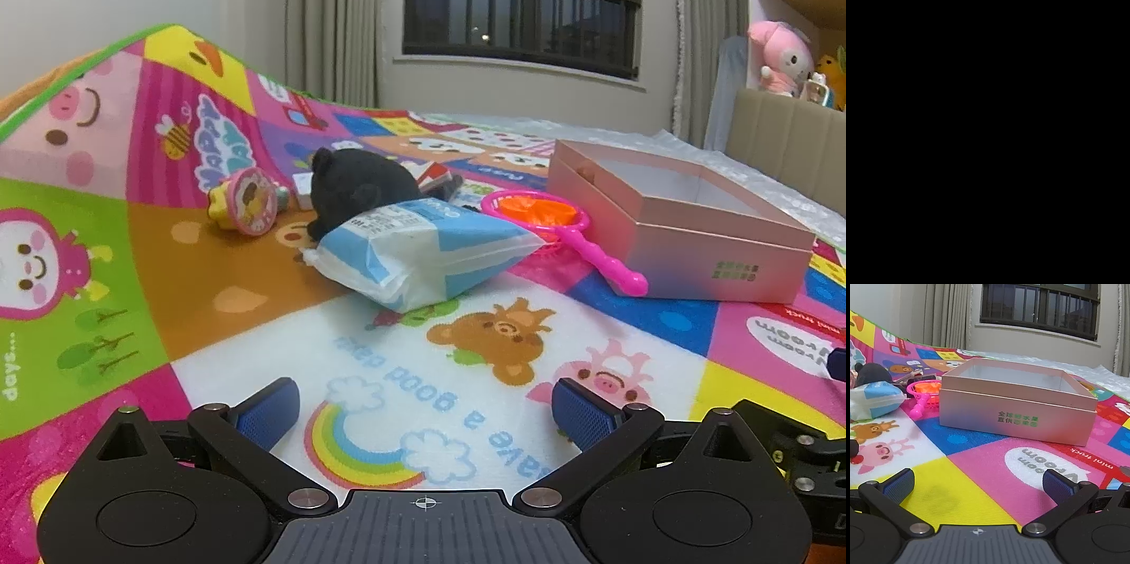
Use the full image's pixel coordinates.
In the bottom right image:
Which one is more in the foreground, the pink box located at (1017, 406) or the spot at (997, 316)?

The pink box located at (1017, 406).

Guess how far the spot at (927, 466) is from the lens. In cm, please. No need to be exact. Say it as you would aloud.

Seventeen centimetres.

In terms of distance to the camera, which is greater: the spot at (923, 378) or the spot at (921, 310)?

The spot at (921, 310).

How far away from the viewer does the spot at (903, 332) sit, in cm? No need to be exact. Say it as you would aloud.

One hundred forty-two centimetres.

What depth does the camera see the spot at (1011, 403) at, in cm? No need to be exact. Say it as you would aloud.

Twenty-three centimetres.

